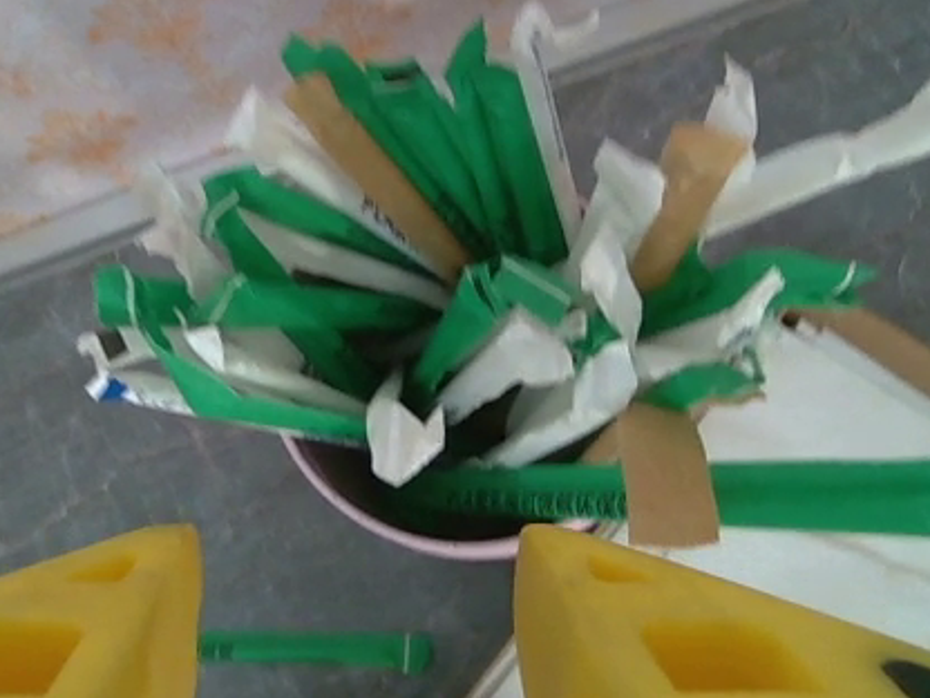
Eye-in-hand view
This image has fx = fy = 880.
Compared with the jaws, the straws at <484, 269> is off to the right.
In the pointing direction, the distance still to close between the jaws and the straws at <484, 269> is 0.092 m.
